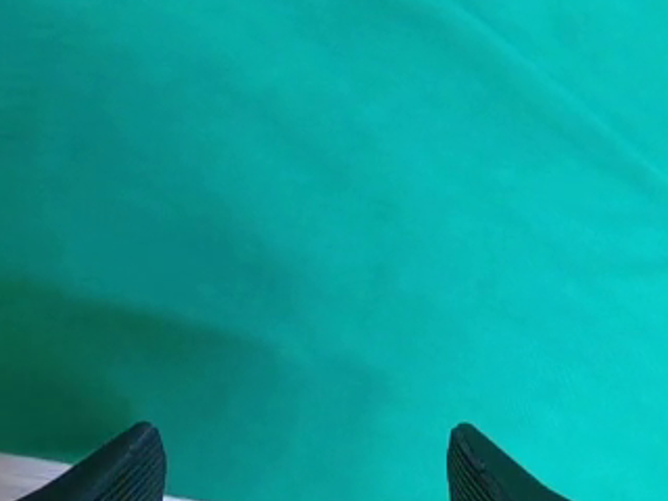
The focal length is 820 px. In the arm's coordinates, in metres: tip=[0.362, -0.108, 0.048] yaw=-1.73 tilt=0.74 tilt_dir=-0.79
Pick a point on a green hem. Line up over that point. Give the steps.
Green hem: at (289, 458)
Where the gripper would land: (229, 386)
Offset right in the image ≈ 0.013 m
Offset up in the image ≈ -0.020 m
Image right, in the arm's axes = (cos(yaw), sin(yaw)) = (cos(-1.73), sin(-1.73)) = (-0.159, -0.987)
Image up, in the arm's axes = (-sin(yaw), cos(yaw)) = (0.987, -0.159)
Move = offset right × image right + offset up × image up = 0.013 × (-0.159, -0.987) + (-0.020) × (0.987, -0.159) = (-0.022, -0.010) m
Goal = tip + move = (0.362, -0.108) + (-0.022, -0.010) = (0.340, -0.118) m
Length of the move = √((-0.022)² + (-0.010)²) = 0.024 m
Lined up before moving (within 0.02 m)? 0.024 ≥ 0.02, so no
